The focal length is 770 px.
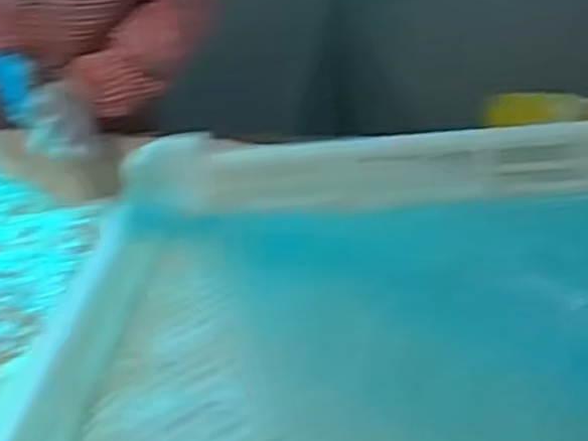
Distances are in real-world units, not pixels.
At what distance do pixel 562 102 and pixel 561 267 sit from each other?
96.9cm

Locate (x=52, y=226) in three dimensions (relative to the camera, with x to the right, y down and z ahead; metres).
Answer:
(-0.279, 0.007, 0.862)

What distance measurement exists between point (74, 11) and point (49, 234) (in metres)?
0.358

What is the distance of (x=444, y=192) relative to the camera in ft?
1.876

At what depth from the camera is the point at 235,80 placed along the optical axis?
7.776 feet

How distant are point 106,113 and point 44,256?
340 millimetres

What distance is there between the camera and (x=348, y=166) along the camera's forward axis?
1.924 ft

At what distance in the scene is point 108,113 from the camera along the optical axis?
109.1 cm

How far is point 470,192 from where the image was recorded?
56.6 centimetres

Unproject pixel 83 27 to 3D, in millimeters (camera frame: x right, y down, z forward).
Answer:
(-296, -273, 1040)

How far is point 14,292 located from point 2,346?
7.6 cm

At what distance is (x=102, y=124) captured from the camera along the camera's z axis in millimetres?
1098

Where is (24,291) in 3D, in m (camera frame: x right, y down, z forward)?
(-0.281, 0.076, 0.773)

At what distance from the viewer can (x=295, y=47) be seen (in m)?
2.278

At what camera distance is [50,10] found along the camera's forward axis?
102.8 centimetres

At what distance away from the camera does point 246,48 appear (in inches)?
90.30
